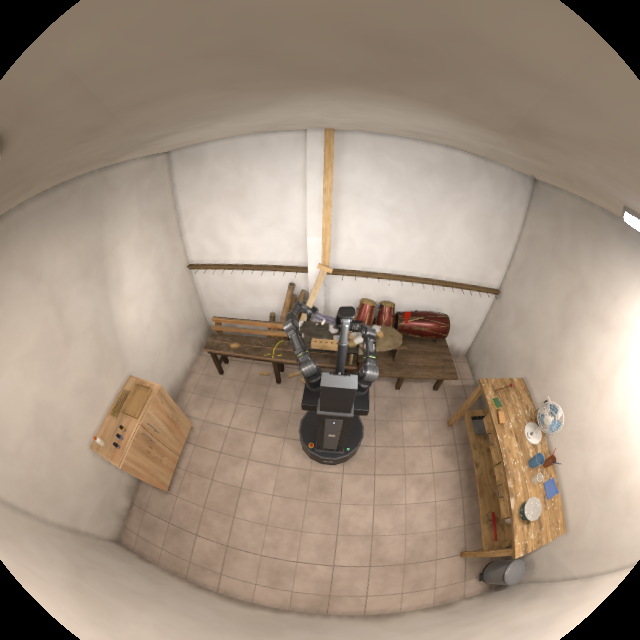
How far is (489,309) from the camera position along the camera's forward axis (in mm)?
2470

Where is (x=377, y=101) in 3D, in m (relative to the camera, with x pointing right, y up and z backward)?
(0.188, 0.715, -0.543)

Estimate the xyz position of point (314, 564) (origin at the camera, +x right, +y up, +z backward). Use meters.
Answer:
(-0.044, -1.976, -1.227)

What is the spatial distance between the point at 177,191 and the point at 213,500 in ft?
10.05

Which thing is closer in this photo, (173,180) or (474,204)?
(474,204)

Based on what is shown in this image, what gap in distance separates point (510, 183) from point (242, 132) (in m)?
2.45

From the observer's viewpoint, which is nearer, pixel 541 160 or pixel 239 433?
pixel 541 160

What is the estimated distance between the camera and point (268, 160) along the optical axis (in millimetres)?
1778

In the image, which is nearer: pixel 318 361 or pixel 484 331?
pixel 318 361

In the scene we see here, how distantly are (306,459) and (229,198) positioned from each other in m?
2.61

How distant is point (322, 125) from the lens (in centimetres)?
130.8

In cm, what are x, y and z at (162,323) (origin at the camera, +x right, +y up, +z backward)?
(-166.4, -3.7, -217.2)

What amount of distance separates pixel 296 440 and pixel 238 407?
0.74 metres

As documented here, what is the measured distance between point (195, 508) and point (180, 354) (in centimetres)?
174.1

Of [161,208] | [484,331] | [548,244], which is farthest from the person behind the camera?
[484,331]

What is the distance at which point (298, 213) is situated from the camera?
2.09 meters

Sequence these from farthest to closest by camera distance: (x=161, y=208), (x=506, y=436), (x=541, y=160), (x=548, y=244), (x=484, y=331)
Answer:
(x=484, y=331) → (x=161, y=208) → (x=548, y=244) → (x=506, y=436) → (x=541, y=160)

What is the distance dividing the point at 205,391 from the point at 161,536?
174.9 centimetres

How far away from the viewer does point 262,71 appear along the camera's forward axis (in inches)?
11.66

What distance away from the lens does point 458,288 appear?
2.33 metres

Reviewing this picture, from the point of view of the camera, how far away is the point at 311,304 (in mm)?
2534

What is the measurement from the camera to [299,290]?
104.65 inches

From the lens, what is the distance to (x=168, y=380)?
229.1 cm
